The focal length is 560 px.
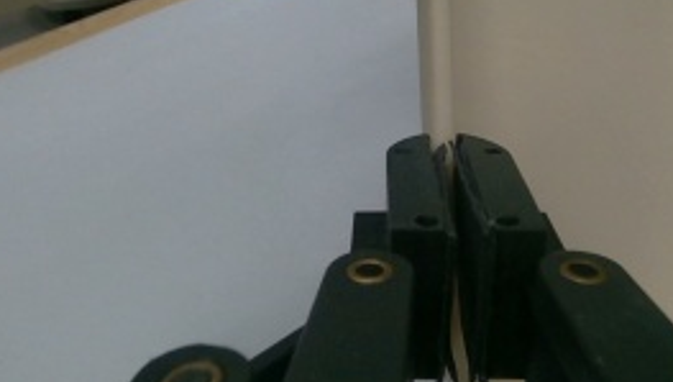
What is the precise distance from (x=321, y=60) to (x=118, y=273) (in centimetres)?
16.8

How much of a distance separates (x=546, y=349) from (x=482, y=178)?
0.099ft

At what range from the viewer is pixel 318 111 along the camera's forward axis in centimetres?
29.6

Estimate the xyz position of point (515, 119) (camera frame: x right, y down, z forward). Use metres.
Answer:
(0.054, -0.022, 0.162)

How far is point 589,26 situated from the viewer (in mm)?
171

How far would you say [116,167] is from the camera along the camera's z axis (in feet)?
0.95

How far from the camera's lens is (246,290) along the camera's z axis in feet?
0.71

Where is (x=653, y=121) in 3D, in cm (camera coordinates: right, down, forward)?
(10.1, -2.2, 16.7)

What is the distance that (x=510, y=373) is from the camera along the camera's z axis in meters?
0.08

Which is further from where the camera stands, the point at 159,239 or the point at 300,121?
the point at 300,121

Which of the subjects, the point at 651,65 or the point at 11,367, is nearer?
the point at 651,65

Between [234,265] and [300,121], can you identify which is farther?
[300,121]

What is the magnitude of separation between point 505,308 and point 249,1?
0.39 meters

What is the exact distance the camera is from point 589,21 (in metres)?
0.17

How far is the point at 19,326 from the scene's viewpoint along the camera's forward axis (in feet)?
0.74

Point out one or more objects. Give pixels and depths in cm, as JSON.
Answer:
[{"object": "case", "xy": [574, 73], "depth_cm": 16.7}]

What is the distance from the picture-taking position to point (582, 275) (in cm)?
7.1

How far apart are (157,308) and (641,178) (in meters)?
0.18
